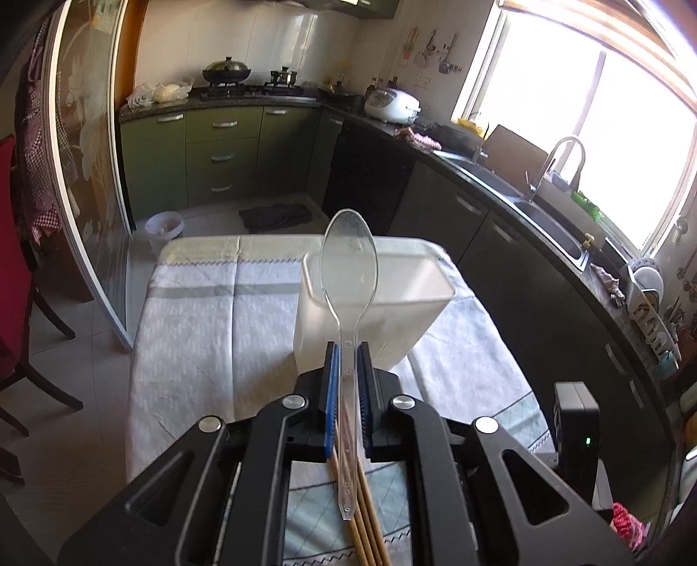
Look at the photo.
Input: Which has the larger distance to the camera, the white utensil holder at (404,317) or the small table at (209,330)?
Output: The small table.
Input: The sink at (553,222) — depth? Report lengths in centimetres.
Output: 93.3 cm.
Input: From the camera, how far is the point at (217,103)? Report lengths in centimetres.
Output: 111.1 cm.
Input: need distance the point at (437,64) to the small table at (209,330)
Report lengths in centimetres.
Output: 193.2 cm.
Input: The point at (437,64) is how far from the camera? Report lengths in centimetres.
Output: 123.4 cm.
